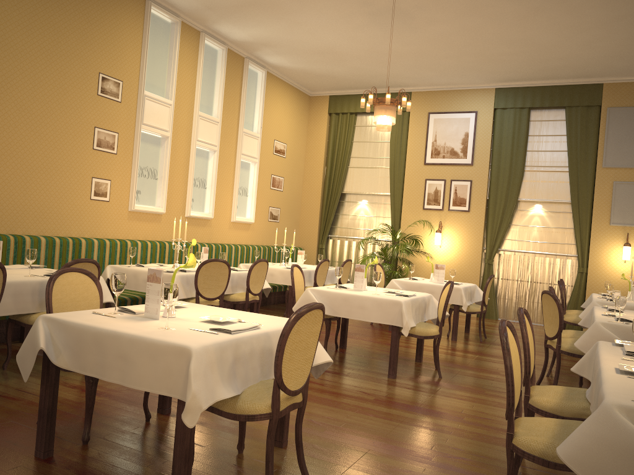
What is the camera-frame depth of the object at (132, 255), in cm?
644.2
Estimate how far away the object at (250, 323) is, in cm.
313.5
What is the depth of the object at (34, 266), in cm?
533.0
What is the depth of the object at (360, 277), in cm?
579.5
